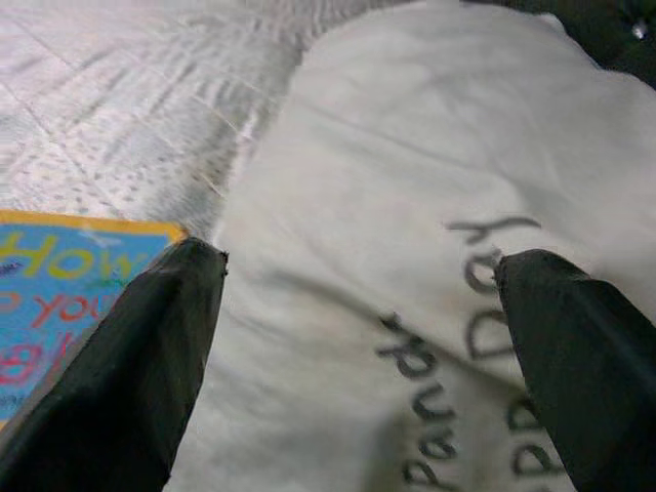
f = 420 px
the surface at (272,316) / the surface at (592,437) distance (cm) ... 13.4
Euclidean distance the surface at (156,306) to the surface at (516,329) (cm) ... 7.7
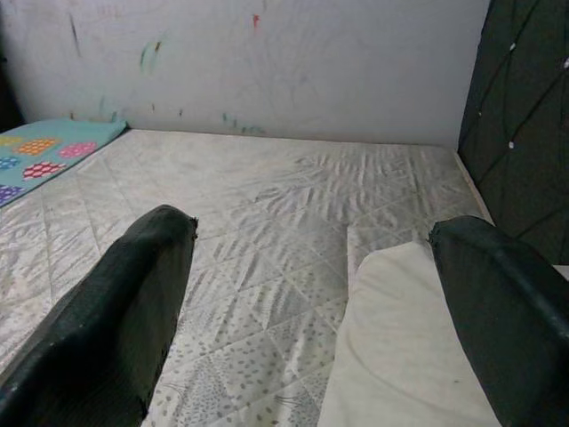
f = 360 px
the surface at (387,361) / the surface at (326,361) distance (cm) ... 17.2
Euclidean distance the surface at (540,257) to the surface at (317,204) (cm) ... 81.2
